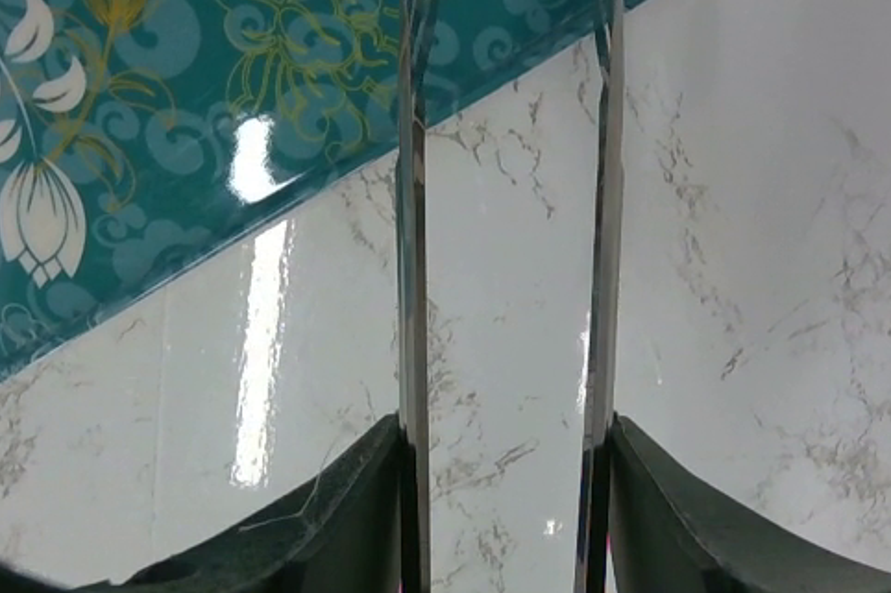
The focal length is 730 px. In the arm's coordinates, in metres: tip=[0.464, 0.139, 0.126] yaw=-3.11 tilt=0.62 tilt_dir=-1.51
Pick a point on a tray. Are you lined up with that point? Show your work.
Tray: pixel (150, 82)
Spot straight below the gripper: (513, 317)
Offset right in the image ≈ -0.117 m
Offset up in the image ≈ 0.081 m
Image right, in the arm's axes = (cos(yaw), sin(yaw)) = (cos(-3.11), sin(-3.11)) = (-1.000, -0.032)
Image up, in the arm's axes = (-sin(yaw), cos(yaw)) = (0.032, -1.000)
Move = offset right × image right + offset up × image up = -0.117 × (-1.000, -0.032) + 0.081 × (0.032, -1.000) = (0.120, -0.077) m
Target = tip + move = (0.464, 0.139) + (0.120, -0.077) = (0.584, 0.062) m
Distance to move = √(0.120² + (-0.077)²) = 0.143 m
Lined up (within 0.02 m)? 0.143 ≥ 0.02, so no
